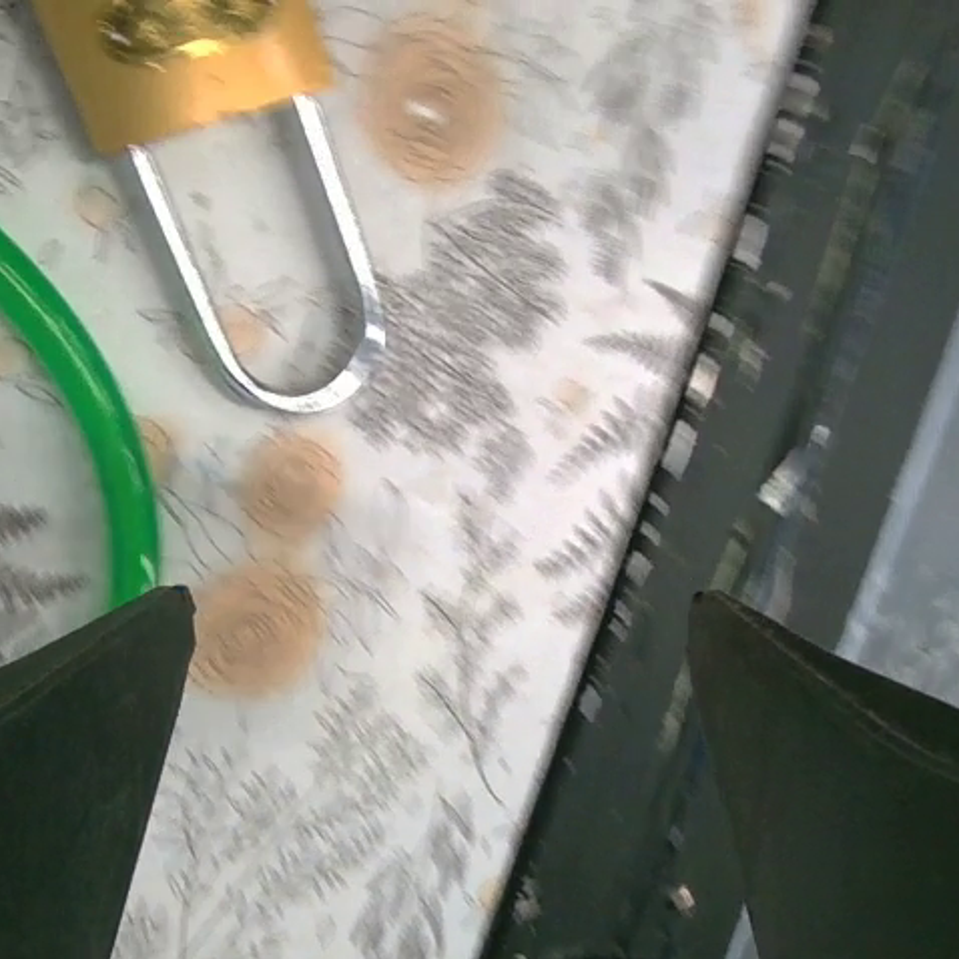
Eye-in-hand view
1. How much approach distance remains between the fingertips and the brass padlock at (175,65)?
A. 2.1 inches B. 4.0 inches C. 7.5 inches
B
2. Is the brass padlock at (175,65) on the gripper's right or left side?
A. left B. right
A
